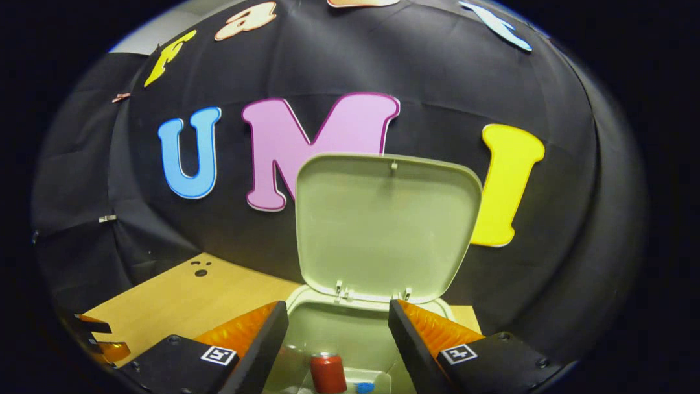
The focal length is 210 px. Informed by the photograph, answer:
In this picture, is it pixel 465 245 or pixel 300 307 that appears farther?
pixel 300 307

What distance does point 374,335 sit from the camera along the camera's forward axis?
25.2cm

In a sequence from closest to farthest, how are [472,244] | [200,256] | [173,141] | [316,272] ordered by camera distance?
[316,272] → [472,244] → [173,141] → [200,256]

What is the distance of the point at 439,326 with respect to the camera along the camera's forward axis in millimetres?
93

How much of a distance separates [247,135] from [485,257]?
0.657 metres

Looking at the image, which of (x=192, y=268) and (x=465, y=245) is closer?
(x=465, y=245)

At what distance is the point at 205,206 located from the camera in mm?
555

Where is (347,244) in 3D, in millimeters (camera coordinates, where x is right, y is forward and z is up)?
(-2, 207, -54)

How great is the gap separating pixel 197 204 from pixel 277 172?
365mm

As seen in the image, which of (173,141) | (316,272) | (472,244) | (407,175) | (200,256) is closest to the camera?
(407,175)

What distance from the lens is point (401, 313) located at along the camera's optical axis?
11.7 centimetres

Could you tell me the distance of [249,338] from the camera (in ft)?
0.243

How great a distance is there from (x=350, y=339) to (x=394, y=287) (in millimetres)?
157

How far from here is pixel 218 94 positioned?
41.5 centimetres

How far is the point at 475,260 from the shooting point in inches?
16.21

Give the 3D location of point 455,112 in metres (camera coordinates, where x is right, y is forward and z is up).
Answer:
(0.198, 0.325, 0.183)

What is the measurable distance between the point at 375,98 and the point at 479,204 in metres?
0.292

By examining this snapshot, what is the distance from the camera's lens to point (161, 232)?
657mm

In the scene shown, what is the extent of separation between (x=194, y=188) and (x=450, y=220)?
2.228ft

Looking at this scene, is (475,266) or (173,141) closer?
(475,266)

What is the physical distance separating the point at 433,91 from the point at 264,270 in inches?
28.63

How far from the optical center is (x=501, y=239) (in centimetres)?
37.7

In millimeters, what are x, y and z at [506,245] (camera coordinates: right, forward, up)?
(374, 378, -115)
